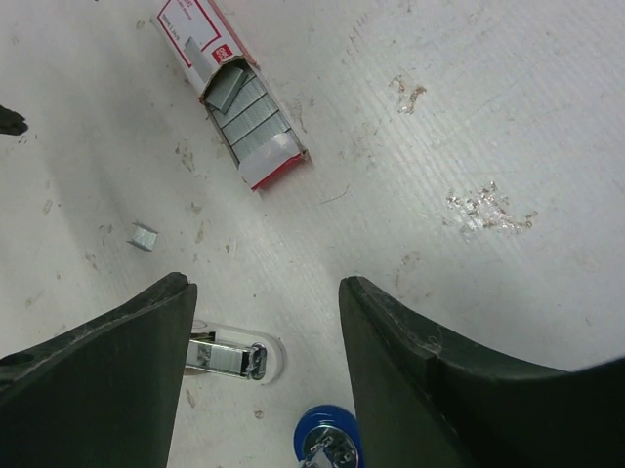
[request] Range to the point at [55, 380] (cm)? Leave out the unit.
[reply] 5.5
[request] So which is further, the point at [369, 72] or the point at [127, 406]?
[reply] point at [369, 72]
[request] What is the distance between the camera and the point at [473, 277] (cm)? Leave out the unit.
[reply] 20.4
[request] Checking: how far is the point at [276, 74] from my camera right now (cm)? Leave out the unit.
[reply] 24.1
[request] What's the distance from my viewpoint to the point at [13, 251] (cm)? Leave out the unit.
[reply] 30.0
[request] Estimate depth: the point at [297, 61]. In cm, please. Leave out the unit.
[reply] 23.8
